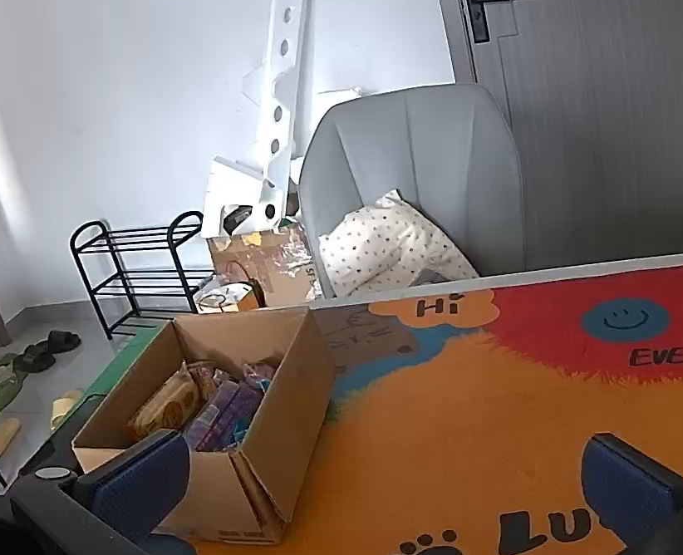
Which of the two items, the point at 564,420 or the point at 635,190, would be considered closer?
the point at 564,420

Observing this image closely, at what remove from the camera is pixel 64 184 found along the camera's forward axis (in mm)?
2604

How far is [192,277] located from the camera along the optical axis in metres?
2.366

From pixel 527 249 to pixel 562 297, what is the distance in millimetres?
522

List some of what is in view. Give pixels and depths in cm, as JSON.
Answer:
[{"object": "box", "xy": [272, 404], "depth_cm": 45.5}, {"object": "mat", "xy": [528, 429], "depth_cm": 48.8}, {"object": "snack packets", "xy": [223, 414], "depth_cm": 51.0}]

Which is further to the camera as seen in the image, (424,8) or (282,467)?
(424,8)

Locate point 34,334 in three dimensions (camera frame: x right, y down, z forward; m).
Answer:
(-1.549, 0.278, 2.846)

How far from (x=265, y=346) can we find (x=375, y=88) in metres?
1.675

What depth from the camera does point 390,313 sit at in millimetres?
735

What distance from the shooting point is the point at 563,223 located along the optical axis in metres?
2.148

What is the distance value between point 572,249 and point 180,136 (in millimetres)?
1565

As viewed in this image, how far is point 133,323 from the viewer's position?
2664 millimetres

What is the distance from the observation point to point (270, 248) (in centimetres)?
209.6

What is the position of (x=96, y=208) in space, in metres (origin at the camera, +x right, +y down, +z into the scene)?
(-1.095, -0.311, 2.615)

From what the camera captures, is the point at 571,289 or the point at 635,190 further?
the point at 635,190

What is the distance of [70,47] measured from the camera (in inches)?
90.41

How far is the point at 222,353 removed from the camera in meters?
0.605

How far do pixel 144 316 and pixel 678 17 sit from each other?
2461 millimetres
